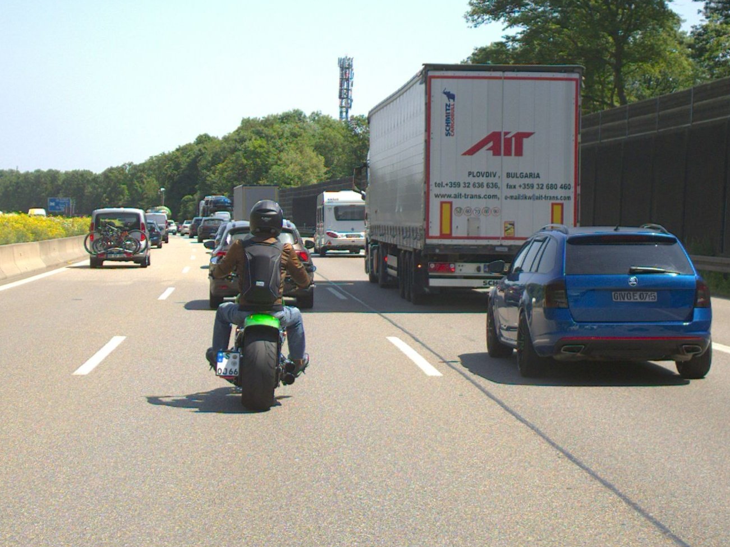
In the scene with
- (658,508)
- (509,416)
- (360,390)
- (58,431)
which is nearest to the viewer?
(658,508)

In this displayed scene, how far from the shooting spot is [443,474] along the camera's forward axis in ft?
37.7

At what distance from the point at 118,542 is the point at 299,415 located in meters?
6.02

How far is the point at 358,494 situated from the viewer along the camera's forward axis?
35.4ft

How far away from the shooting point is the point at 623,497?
1079 cm

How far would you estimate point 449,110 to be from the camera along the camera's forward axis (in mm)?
31091

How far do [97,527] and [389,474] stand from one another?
2.45 meters

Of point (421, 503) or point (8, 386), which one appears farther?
point (8, 386)

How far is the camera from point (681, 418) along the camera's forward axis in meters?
15.0

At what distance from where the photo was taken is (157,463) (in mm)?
11997

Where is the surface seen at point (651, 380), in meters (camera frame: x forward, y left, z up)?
(18.53, -2.74, -1.02)

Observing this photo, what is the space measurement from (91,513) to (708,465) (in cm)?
421

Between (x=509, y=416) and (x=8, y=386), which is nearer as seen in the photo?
(x=509, y=416)

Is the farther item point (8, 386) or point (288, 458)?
point (8, 386)

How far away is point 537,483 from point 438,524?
170 cm

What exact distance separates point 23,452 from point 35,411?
8.54ft

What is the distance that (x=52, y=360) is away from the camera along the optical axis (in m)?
20.3

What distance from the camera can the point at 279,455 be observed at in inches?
488

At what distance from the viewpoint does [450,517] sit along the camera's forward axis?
9907mm

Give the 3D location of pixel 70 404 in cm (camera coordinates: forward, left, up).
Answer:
(1558, 240, -106)

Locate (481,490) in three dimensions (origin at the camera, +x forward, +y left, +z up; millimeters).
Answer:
(10809, -650, -1207)

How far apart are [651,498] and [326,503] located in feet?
6.04

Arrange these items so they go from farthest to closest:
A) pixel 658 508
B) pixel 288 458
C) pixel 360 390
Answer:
1. pixel 360 390
2. pixel 288 458
3. pixel 658 508
